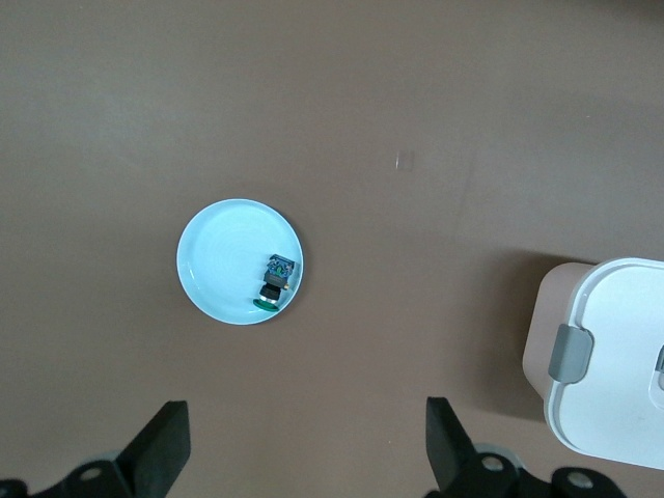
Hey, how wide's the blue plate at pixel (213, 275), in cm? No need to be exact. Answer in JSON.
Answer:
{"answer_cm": 19}
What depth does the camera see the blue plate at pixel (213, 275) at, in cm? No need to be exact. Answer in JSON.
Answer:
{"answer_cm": 60}
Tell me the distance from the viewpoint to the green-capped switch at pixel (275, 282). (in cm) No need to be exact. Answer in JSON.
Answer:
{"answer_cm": 57}
